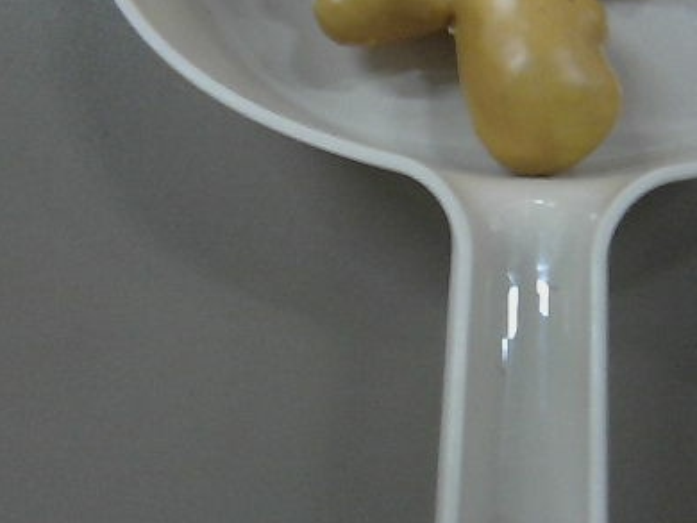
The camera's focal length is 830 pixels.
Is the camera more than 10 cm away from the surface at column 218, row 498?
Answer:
yes
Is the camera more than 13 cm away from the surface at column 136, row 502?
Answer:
yes
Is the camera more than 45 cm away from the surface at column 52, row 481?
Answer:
no
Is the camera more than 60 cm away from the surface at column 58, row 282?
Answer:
no
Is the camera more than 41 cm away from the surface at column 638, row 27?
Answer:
no
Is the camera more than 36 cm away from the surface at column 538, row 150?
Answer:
no
